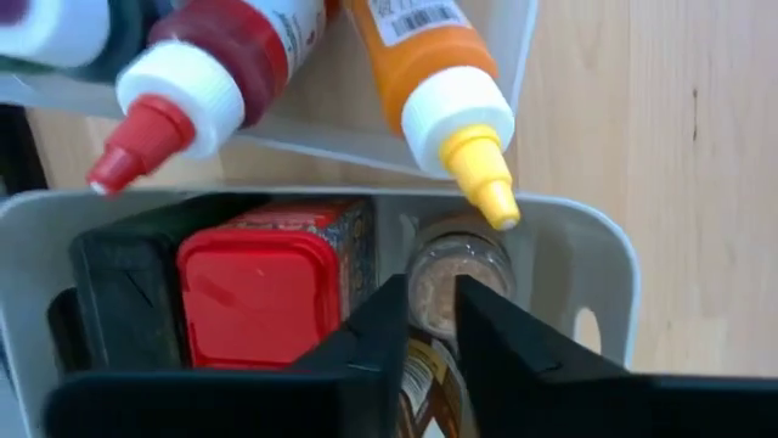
Question: If I want a cropped picture showing the yellow-tipped orange bottle seen at (446,108) without the red-capped bottle seen at (198,86), should I cut from the right or left side?
Answer: left

Question: Which side edge of the image does the red-capped bottle seen at (198,86) manage to be nearer to than the yellow-tipped orange bottle seen at (446,108), left or right?
Answer: left

